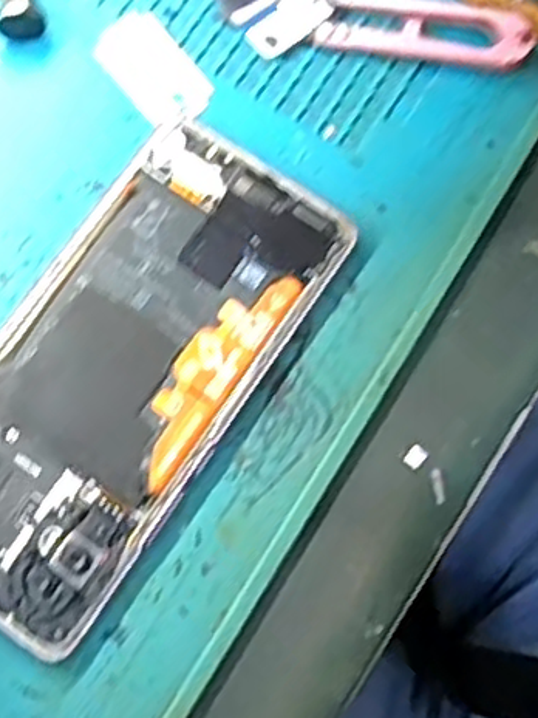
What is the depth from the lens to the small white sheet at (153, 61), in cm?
29.4
